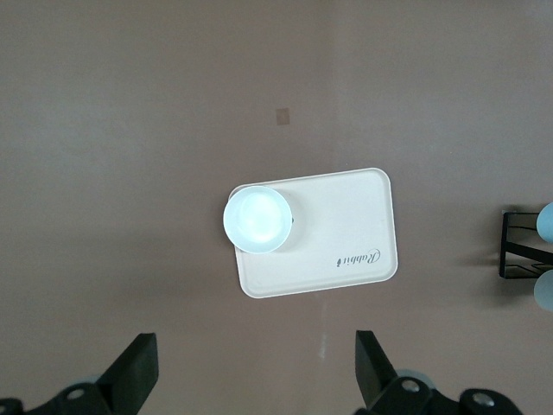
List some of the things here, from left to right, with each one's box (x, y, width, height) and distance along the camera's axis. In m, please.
- light blue bowl: [223, 185, 70, 69], 0.618 m
- white rectangular tray: [231, 169, 166, 129], 0.642 m
- black metal rack: [499, 212, 54, 67], 0.652 m

